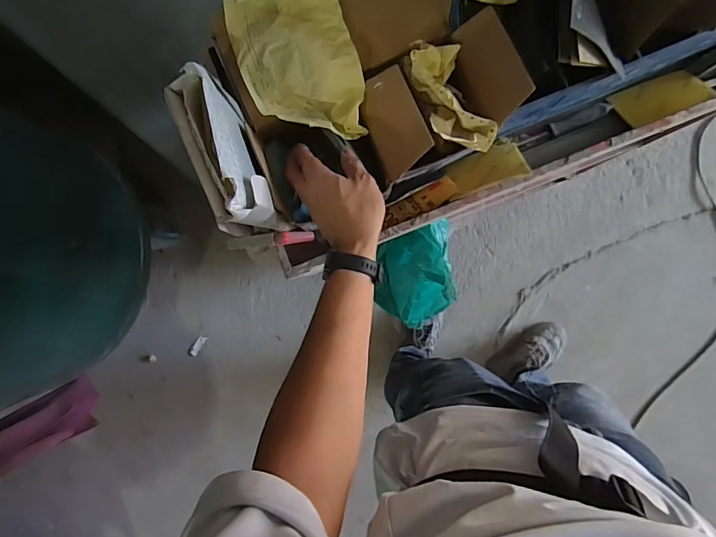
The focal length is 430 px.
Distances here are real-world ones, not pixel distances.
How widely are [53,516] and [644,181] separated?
6.372ft

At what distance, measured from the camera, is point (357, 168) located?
1.475 ft

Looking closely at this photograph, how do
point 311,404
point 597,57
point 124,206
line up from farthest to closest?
1. point 124,206
2. point 597,57
3. point 311,404

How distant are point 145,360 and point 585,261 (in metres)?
1.320

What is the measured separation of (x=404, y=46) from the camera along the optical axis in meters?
0.494

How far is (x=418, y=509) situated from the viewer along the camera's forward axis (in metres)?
0.354

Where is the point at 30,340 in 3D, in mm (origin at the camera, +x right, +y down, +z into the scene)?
(-544, 119, 678)

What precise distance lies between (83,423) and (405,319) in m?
0.833

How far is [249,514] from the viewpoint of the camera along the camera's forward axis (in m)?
0.293

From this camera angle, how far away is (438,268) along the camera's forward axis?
727mm

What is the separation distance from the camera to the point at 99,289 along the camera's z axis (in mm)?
817

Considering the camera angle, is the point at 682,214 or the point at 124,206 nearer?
the point at 124,206

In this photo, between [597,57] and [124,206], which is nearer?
[597,57]

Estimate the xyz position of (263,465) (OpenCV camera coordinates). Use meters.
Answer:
(-0.080, 0.161, 0.363)

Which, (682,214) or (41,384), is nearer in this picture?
(41,384)

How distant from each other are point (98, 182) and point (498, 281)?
1064 mm

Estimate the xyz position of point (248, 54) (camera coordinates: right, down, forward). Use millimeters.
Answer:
(-128, -250, 478)

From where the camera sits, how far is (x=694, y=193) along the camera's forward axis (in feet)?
4.191

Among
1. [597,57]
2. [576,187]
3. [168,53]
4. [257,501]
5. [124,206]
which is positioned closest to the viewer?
[257,501]

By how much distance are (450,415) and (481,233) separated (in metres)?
0.877

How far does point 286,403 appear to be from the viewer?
0.386m

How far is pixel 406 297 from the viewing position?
790 mm

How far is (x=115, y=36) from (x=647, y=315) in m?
1.482
